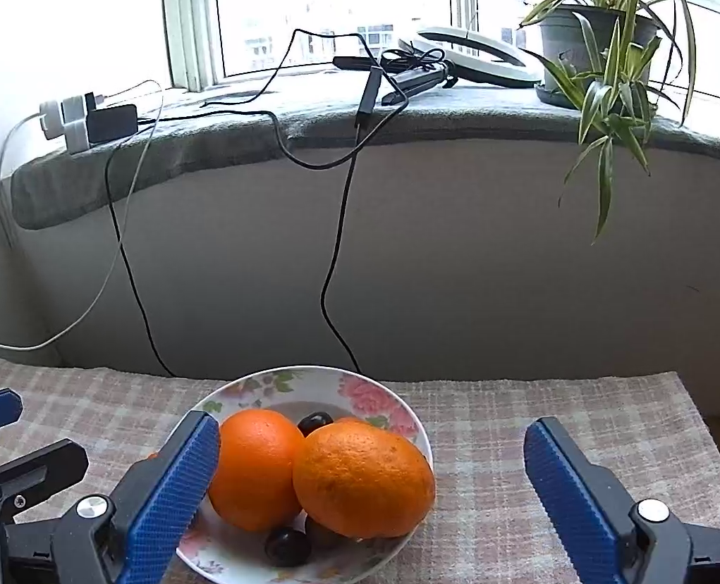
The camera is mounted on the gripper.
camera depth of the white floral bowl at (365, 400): 30.2 centimetres
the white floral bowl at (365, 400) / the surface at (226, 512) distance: 12.8 centimetres
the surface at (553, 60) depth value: 39.2 centimetres
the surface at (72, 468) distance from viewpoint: 13.4 centimetres
